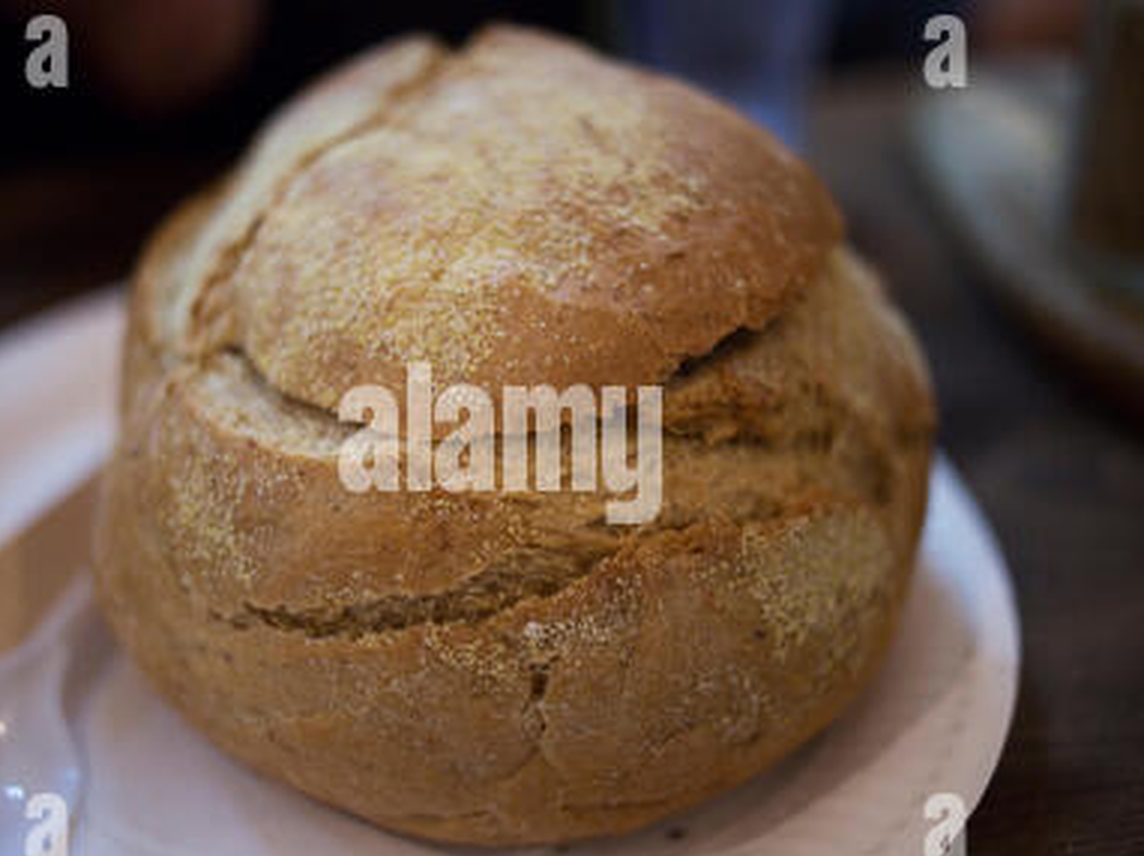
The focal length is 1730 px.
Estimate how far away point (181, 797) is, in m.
0.300
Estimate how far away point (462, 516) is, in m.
0.265
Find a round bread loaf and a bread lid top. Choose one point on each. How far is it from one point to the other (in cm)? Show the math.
Round bread loaf: at (513, 585), depth ≈ 26.9 cm
Bread lid top: at (495, 225), depth ≈ 28.1 cm
Offset in the image plane ≈ 5.8 cm
Depth offset = 28.1 - 26.9 = 1.2 cm
Distance = √(offset in the image plane² + depth offset²) = √(5.8² + 1.2²) = 5.9 cm
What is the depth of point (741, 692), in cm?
27.4
